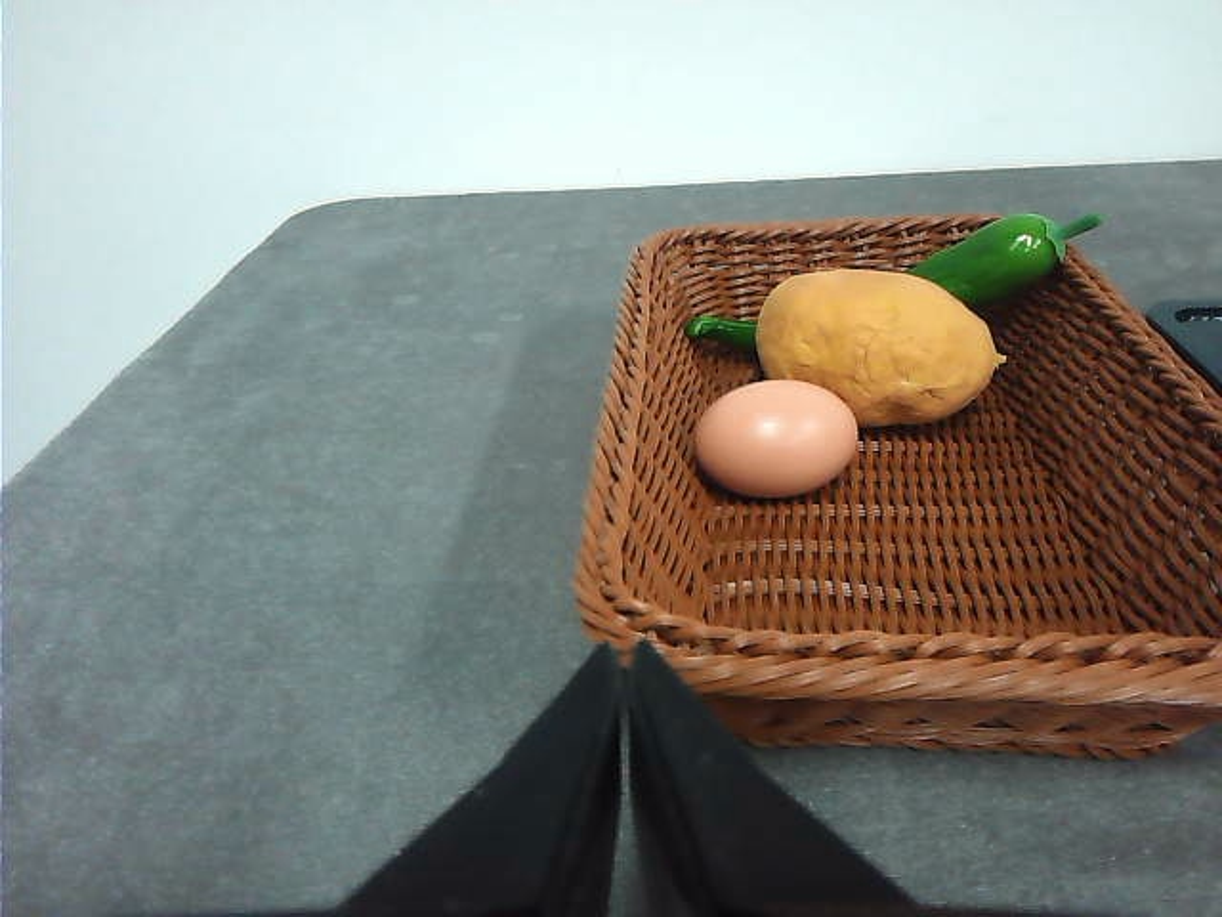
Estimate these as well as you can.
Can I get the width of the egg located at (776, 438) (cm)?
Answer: 5.8
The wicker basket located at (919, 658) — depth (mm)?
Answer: 193
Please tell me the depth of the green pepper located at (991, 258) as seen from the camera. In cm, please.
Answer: 36.7
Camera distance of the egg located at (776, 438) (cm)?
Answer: 30.1
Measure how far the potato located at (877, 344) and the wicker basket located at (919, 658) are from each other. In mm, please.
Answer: 161
